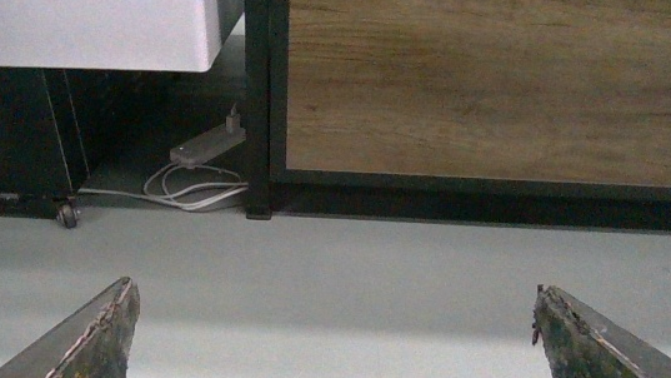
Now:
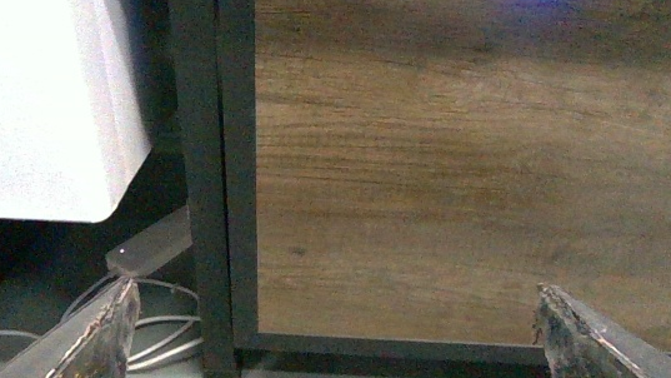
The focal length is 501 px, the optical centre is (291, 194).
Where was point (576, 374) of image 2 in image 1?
on the gripper
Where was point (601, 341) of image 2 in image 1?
on the gripper
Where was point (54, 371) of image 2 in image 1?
on the gripper
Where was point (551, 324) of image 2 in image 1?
on the gripper
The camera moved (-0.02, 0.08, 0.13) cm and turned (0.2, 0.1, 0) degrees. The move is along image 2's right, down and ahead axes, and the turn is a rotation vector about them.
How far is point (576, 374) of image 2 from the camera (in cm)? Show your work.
Same point in image 1: it moves with the camera, so can't triangulate
Estimated depth ≈ 8.8 cm
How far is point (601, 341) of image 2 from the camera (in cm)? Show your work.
Same point in image 1: it moves with the camera, so can't triangulate
Estimated depth ≈ 8.1 cm
